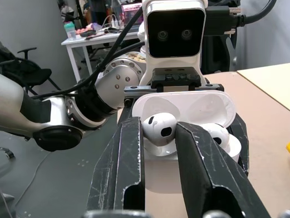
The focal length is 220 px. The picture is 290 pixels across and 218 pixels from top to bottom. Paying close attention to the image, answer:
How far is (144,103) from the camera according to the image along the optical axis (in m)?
0.120

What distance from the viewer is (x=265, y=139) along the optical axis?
1.330 ft

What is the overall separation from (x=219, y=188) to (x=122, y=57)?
0.213 metres

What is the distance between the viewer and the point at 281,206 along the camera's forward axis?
0.927ft

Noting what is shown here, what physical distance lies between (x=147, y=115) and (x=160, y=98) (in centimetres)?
1.2

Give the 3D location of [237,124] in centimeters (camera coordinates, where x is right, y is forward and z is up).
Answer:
(6.6, 15.7, -1.1)

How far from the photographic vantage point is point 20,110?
0.268m

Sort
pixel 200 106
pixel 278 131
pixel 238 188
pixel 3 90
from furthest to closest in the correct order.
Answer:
pixel 278 131
pixel 3 90
pixel 200 106
pixel 238 188

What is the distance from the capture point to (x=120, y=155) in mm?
68

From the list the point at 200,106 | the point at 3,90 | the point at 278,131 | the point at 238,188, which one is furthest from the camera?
the point at 278,131

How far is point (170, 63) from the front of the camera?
0.581ft

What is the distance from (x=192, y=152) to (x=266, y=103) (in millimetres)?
531

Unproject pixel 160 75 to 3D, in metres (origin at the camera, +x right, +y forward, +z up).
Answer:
(0.012, 0.168, 0.025)

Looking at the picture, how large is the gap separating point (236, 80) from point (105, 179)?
0.674m

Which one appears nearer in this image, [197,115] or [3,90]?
[197,115]

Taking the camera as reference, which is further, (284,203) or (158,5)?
(284,203)

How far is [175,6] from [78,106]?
195 millimetres

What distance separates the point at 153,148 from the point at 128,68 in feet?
0.524

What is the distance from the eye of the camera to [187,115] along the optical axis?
4.86 inches

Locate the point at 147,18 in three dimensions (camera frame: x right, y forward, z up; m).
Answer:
(0.002, 0.145, 0.060)

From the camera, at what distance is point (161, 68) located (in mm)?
180

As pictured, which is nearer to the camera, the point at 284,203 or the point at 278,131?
the point at 284,203

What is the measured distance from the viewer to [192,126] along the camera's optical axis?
0.089 m
